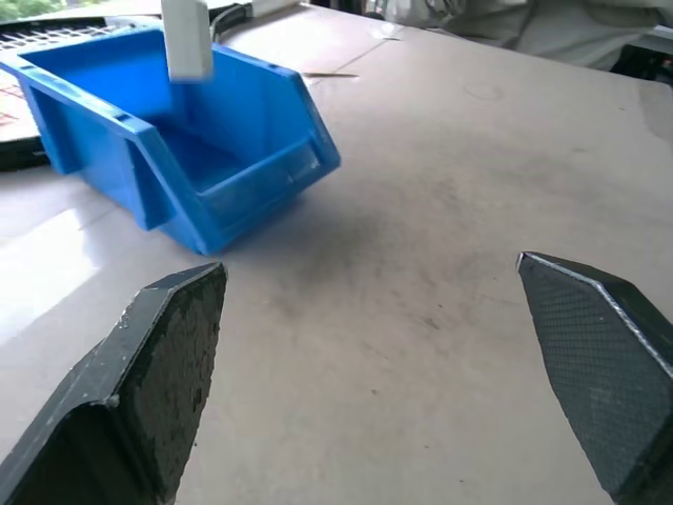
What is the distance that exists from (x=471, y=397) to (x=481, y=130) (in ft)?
0.94

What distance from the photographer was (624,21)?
803 millimetres

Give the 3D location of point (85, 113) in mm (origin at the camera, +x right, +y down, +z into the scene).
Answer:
(-120, -68, 198)

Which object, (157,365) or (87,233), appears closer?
(157,365)

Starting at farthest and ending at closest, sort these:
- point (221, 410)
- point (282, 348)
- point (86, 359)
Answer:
point (282, 348) → point (221, 410) → point (86, 359)

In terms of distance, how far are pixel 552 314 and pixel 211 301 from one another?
0.236 feet

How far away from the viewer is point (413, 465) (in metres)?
0.16

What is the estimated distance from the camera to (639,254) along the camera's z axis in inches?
10.40

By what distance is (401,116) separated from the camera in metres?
0.40

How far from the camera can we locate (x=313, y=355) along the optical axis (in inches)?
7.54

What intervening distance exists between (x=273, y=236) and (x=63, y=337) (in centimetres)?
12.1

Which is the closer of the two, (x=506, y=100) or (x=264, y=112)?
(x=264, y=112)

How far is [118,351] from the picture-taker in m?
0.06

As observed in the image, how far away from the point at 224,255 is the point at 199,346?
16.8 cm

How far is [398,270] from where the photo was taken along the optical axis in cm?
23.8

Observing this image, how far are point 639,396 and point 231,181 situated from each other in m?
0.18

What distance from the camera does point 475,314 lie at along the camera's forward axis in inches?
8.49

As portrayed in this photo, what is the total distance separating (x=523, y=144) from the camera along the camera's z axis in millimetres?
376

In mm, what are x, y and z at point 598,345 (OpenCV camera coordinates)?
(45, 16, 72)

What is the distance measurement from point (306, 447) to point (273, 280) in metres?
0.10

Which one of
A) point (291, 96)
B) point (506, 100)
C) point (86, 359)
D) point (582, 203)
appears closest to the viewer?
point (86, 359)

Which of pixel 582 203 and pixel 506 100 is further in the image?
pixel 506 100

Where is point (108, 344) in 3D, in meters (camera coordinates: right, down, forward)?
(-0.035, 0.014, 0.064)
